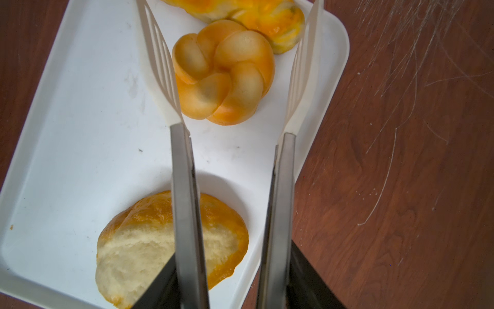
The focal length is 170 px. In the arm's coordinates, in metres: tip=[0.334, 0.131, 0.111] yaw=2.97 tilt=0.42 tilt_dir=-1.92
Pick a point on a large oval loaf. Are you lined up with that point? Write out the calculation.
Large oval loaf: at (149, 246)
Going straight down, the gripper lands at: (232, 196)
Error right in the image ≈ -0.067 m
Error up in the image ≈ -0.021 m
Image right, in the arm's axes = (cos(yaw), sin(yaw)) = (cos(2.97), sin(2.97)) = (-0.985, 0.171)
Image up, in the arm's axes = (-sin(yaw), cos(yaw)) = (-0.171, -0.985)
Move = error right × image right + error up × image up = -0.067 × (-0.985, 0.171) + (-0.021) × (-0.171, -0.985) = (0.070, 0.009) m
New position = tip + move = (0.334, 0.131) + (0.070, 0.009) = (0.404, 0.140) m
Distance to move = √(0.070² + 0.009²) = 0.071 m
Lined up (within 0.02 m)? 0.071 ≥ 0.02, so no
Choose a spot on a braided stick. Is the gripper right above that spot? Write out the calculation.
Braided stick: at (249, 15)
Going straight down, the gripper lands at: (232, 196)
Error right in the image ≈ 0.013 m
Error up in the image ≈ 0.159 m
Image right, in the arm's axes = (cos(yaw), sin(yaw)) = (cos(2.97), sin(2.97)) = (-0.985, 0.171)
Image up, in the arm's axes = (-sin(yaw), cos(yaw)) = (-0.171, -0.985)
Move = error right × image right + error up × image up = 0.013 × (-0.985, 0.171) + 0.159 × (-0.171, -0.985) = (-0.040, -0.154) m
New position = tip + move = (0.334, 0.131) + (-0.040, -0.154) = (0.294, -0.023) m
Distance to move = √((-0.040)² + (-0.154)²) = 0.159 m
Lined up (within 0.02 m)? 0.159 ≥ 0.02, so no
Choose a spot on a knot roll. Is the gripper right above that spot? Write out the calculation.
Knot roll: at (223, 72)
Going straight down, the gripper lands at: (232, 196)
Error right in the image ≈ -0.009 m
Error up in the image ≈ 0.112 m
Image right, in the arm's axes = (cos(yaw), sin(yaw)) = (cos(2.97), sin(2.97)) = (-0.985, 0.171)
Image up, in the arm's axes = (-sin(yaw), cos(yaw)) = (-0.171, -0.985)
Move = error right × image right + error up × image up = -0.009 × (-0.985, 0.171) + 0.112 × (-0.171, -0.985) = (-0.010, -0.112) m
New position = tip + move = (0.334, 0.131) + (-0.010, -0.112) = (0.324, 0.019) m
Distance to move = √((-0.010)² + (-0.112)²) = 0.112 m
Lined up (within 0.02 m)? 0.112 ≥ 0.02, so no
